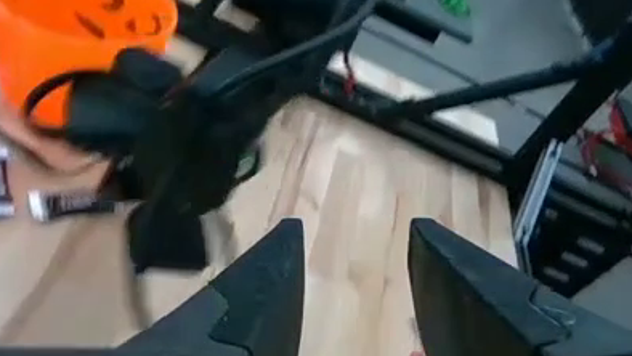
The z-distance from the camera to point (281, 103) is 12.1 inches.
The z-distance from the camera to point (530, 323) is 2.5 inches.
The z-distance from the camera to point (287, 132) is 27.4 inches.
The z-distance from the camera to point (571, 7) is 190.6 inches.
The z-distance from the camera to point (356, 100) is 30.5 inches.
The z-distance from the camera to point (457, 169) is 31.3 inches.
